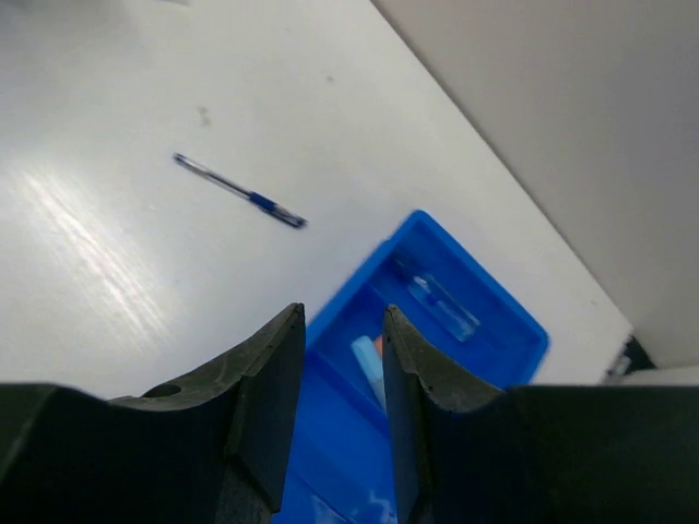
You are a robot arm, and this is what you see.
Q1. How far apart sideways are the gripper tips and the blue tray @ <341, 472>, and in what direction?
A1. Left by 0.011 m.

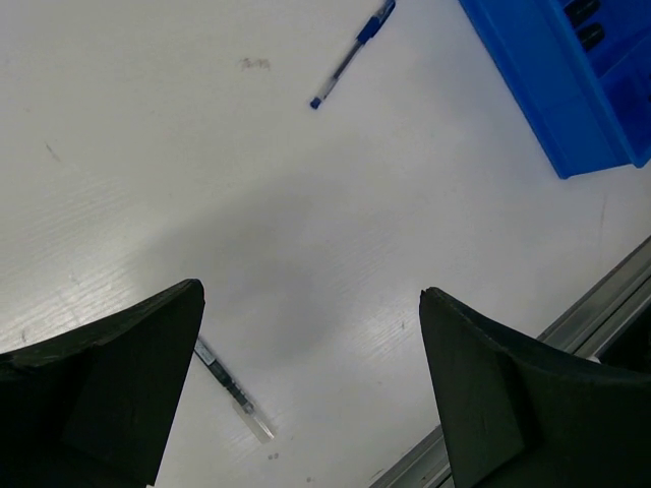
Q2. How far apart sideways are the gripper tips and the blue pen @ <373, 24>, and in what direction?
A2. Right by 0.050 m.

